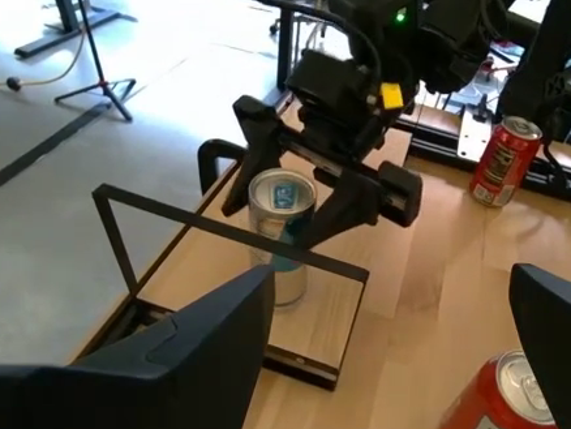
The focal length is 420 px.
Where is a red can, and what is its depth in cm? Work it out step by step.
Pixel: (511, 146)
Edges: (487, 203), (524, 118)
Size in pixels = √((524 − 487)² + (203 − 118)²) = 93 px
True size ≈ 12.9 cm
Depth = focal length × true size / size in pixels = 420 × 12.9 / 93 = 58.3 cm
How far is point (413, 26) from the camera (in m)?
0.325
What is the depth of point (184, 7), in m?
3.120
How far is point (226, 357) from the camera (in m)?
0.076
